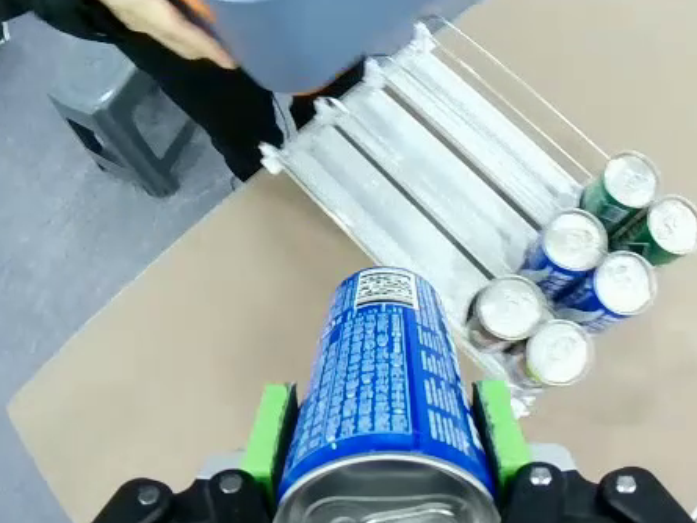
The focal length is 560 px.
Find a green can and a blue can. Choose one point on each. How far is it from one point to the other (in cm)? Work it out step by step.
Green can: pixel (664, 234), depth ≈ 42.7 cm
Blue can: pixel (387, 511), depth ≈ 10.1 cm
Gap in the image plane ≈ 23.5 cm
Depth gap = 42.7 - 10.1 = 32.6 cm
Distance = sqrt(gap in the image plane^2 + depth gap^2) = sqrt(23.5^2 + 32.6^2) = 40.2 cm
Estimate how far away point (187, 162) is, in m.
1.614
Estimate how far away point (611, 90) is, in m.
0.627
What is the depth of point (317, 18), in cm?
29.8
